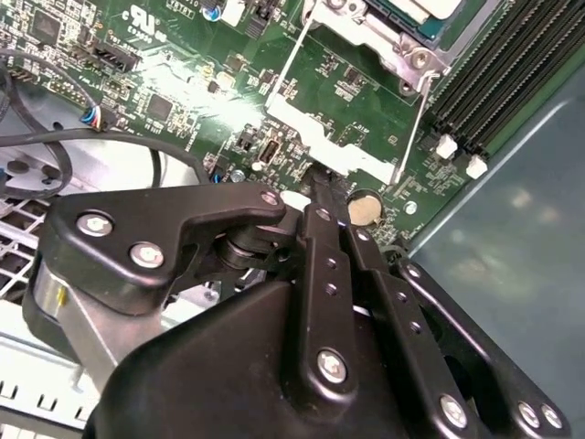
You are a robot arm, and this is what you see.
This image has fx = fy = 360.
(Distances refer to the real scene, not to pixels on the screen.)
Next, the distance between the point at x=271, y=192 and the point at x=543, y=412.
9.1 cm
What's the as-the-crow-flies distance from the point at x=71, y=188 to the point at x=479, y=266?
24.7 cm
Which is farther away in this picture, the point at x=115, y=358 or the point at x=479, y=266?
the point at x=479, y=266
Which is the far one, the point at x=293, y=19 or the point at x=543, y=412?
the point at x=293, y=19
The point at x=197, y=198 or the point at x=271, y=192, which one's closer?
the point at x=197, y=198
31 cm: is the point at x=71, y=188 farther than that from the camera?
no
